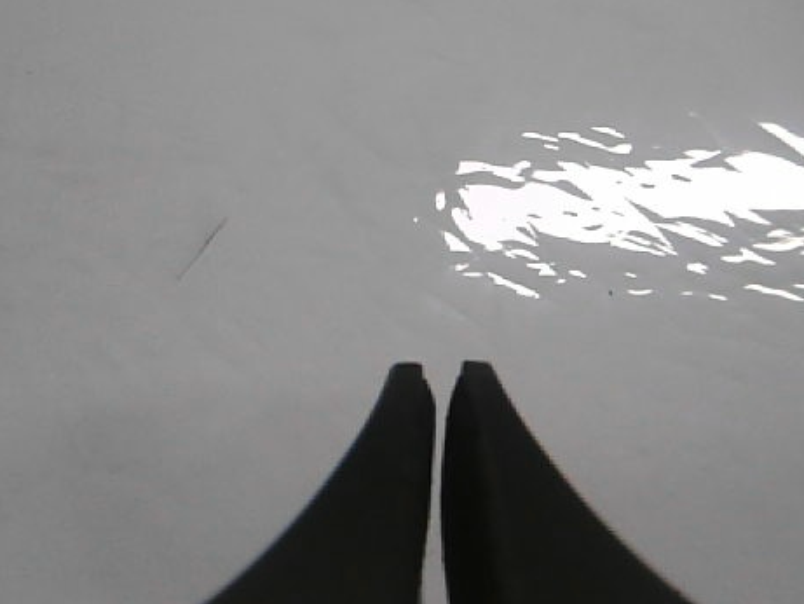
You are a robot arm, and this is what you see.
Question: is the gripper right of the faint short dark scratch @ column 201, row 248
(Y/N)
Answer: Y

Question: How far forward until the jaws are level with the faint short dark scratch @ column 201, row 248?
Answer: Close to 82 millimetres.

